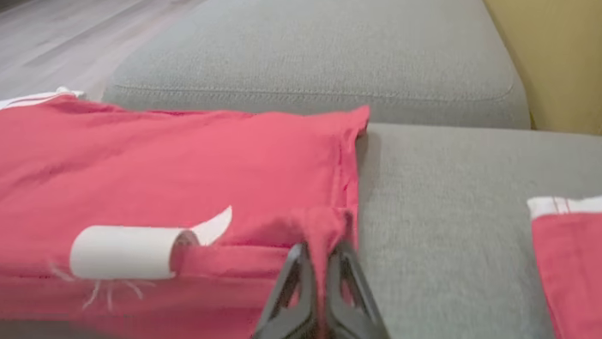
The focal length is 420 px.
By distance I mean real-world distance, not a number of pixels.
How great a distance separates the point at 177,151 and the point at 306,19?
0.40 meters

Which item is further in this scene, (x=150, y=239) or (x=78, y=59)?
(x=78, y=59)

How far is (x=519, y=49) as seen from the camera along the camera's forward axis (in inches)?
25.79

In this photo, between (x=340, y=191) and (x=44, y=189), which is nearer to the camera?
(x=340, y=191)

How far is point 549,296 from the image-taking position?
0.501 ft

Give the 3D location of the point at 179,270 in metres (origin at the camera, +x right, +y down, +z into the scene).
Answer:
(-0.043, 0.036, 0.148)

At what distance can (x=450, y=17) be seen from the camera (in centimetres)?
64.9

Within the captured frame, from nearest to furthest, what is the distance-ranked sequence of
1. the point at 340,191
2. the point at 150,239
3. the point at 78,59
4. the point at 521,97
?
1. the point at 150,239
2. the point at 340,191
3. the point at 521,97
4. the point at 78,59

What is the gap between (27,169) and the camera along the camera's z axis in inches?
10.86

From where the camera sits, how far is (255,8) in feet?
2.29

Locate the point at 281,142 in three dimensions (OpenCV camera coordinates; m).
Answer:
(-0.012, -0.017, 0.280)

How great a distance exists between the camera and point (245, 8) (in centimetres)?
70.5

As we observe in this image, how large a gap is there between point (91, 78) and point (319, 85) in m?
1.30

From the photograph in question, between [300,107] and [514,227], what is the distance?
0.32 metres

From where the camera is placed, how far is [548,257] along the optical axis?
0.555 ft

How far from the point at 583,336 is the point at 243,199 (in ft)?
0.54

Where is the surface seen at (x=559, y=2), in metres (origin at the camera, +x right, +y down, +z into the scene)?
(0.318, -0.206, 0.530)

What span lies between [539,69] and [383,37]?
0.694ft

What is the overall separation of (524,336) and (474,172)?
0.424 feet

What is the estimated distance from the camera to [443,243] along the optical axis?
21.3 cm

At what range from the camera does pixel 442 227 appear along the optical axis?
0.22m

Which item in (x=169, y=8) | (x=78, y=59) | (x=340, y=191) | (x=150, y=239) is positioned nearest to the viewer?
(x=150, y=239)

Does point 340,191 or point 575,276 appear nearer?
point 575,276
